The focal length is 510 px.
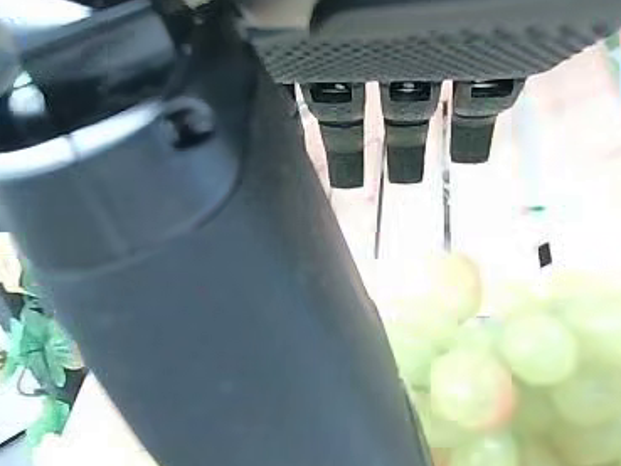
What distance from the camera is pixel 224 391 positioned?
0.063m

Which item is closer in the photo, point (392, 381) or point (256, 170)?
point (256, 170)

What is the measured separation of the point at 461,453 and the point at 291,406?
0.082 m

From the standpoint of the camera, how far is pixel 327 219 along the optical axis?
68 mm

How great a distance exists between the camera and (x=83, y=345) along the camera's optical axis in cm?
6.2

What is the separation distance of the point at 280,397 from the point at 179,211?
0.091 ft

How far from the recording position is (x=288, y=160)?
0.061 metres

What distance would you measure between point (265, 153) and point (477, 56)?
34 mm

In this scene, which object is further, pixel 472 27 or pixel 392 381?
pixel 392 381

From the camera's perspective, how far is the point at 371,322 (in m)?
0.076

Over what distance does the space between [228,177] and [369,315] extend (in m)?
0.033

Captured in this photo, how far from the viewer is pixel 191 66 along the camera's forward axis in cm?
5.0

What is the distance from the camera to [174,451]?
0.068 meters

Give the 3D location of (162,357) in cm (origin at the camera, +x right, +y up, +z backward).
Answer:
(-1.7, -1.4, -6.0)

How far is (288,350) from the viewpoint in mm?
63

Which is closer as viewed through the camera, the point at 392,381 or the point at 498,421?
the point at 392,381

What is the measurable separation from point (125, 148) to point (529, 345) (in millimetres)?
122

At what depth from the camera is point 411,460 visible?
84mm

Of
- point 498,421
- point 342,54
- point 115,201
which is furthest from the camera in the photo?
point 498,421

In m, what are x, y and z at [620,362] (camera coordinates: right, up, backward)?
(0.093, -0.039, -0.146)

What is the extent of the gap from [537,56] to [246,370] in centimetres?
5.6

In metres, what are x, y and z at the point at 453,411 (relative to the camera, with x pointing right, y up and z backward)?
(0.036, -0.045, -0.126)

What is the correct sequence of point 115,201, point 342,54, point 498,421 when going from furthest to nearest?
1. point 498,421
2. point 342,54
3. point 115,201
